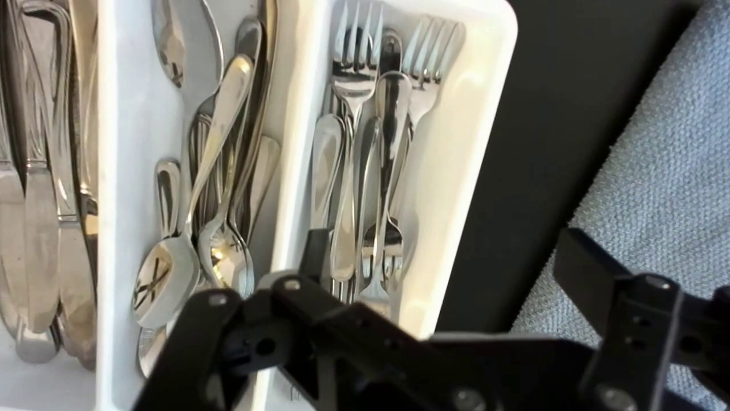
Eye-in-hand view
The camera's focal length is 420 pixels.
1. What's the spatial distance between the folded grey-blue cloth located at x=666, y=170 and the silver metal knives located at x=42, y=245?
0.384 m.
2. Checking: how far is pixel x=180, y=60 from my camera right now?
0.223 m.
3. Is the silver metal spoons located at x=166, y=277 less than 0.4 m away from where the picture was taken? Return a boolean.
True
